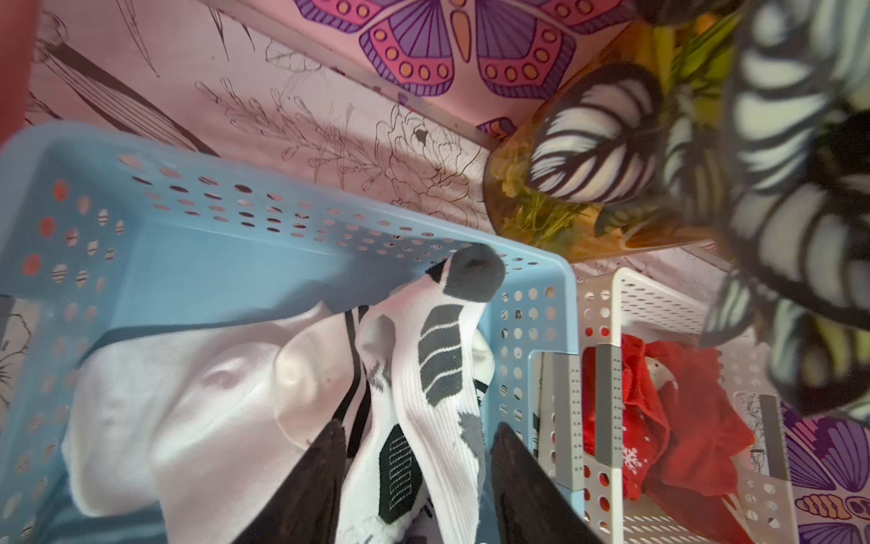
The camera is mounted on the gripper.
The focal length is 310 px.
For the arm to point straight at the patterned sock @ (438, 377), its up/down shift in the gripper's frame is 0.045m down.
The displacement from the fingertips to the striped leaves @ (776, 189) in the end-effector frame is 0.099m right, 0.068m up and 0.022m forward.
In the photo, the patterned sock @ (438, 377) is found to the right of the gripper.
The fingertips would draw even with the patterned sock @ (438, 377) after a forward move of 0.069m.
